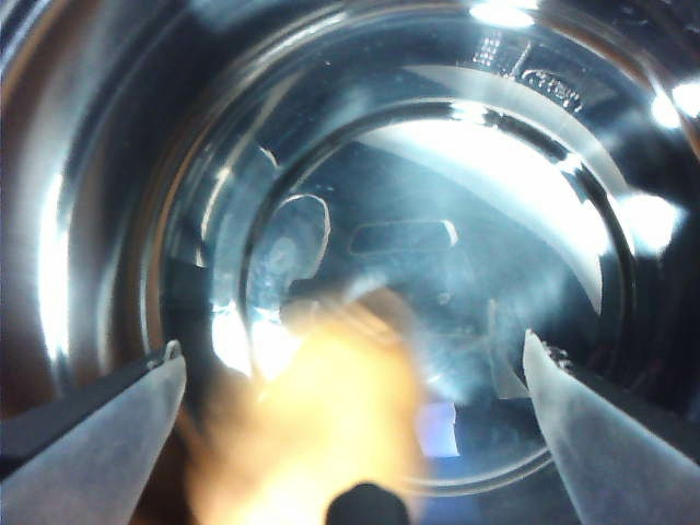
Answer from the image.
point 101,190 camera range: 0.137 m.
point 562,398 compared to point 591,193, nearer: Point 562,398.
farther from camera (the blurry orange-brown potato seen at 312,421 vs point 126,375): The blurry orange-brown potato seen at 312,421.
